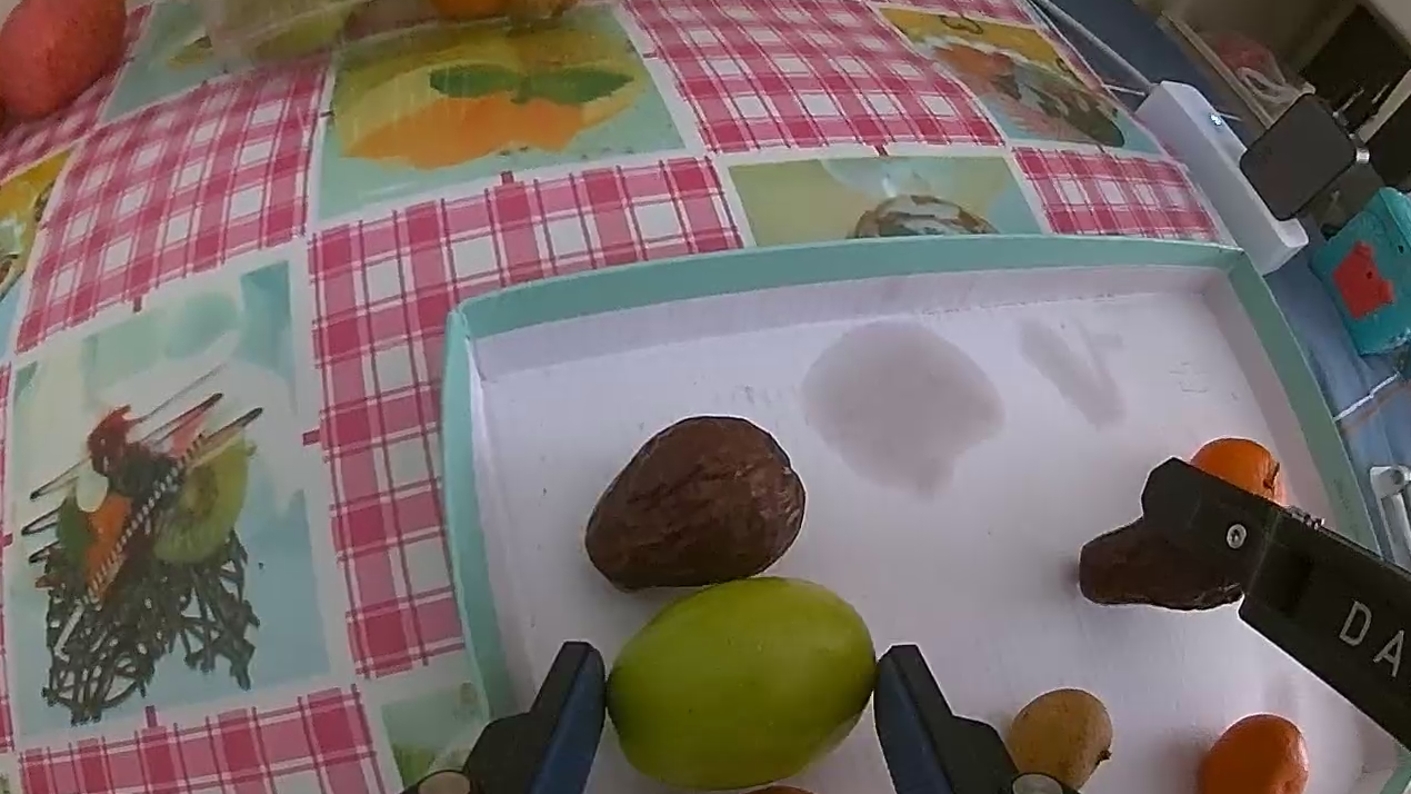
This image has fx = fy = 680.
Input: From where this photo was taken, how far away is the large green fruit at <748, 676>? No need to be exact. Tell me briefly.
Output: The depth of the large green fruit at <748, 676> is 11 centimeters.
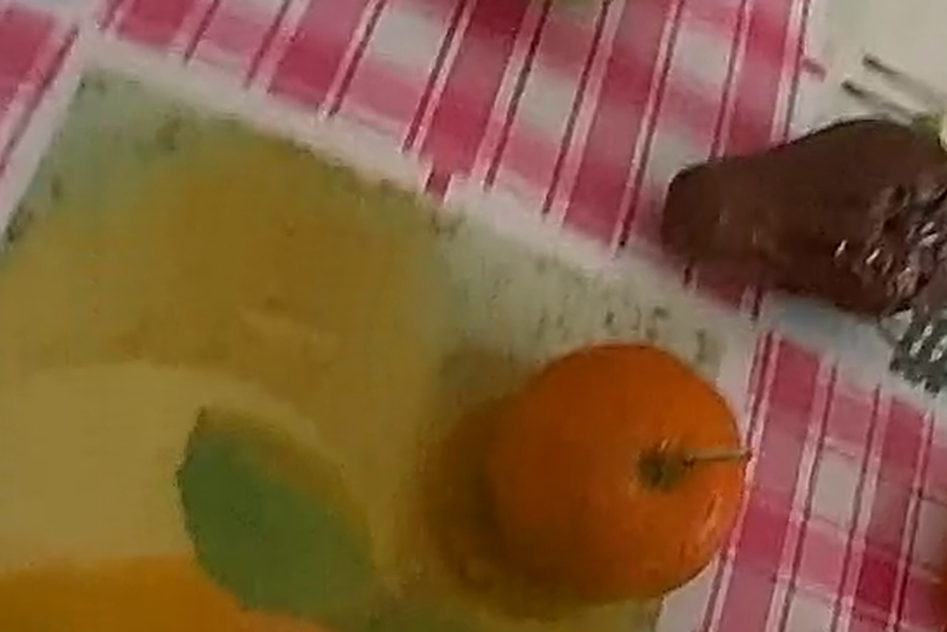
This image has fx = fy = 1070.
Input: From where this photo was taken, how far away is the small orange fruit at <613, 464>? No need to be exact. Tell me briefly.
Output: The depth of the small orange fruit at <613, 464> is 13 centimeters.
